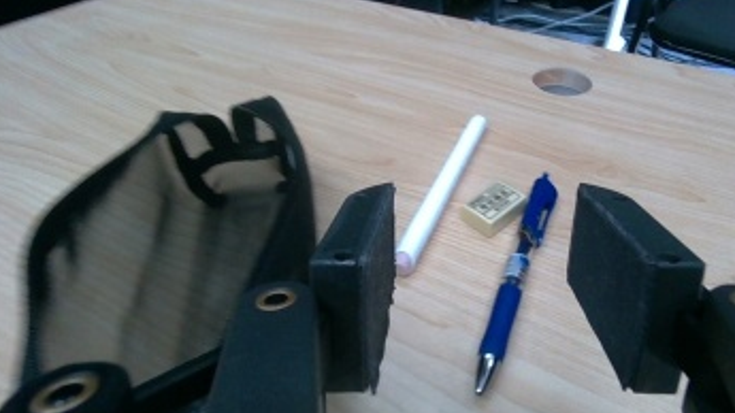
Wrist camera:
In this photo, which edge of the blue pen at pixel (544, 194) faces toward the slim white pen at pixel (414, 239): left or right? left
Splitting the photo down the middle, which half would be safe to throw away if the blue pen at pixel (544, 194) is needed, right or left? left
